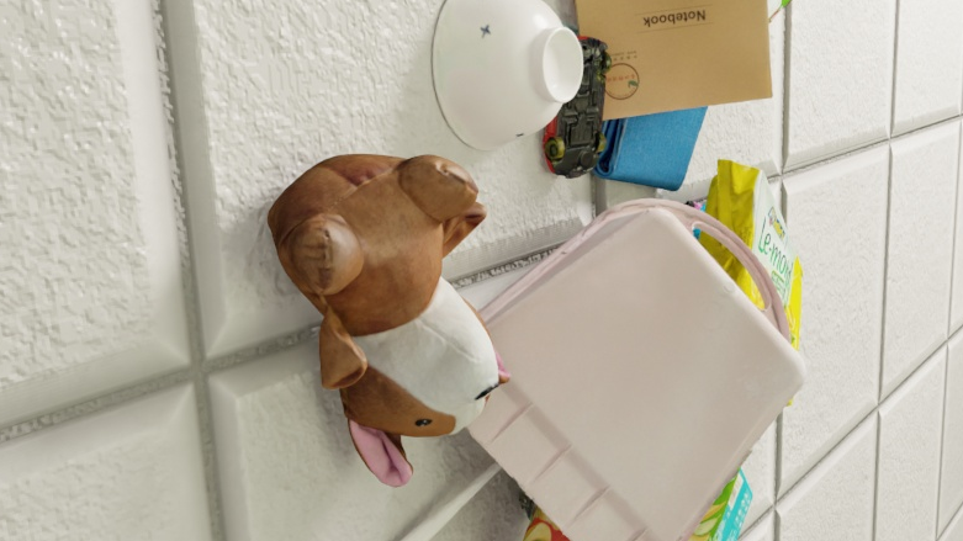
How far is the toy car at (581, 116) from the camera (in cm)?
84.8
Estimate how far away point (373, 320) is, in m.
0.592
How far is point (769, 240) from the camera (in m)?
1.010
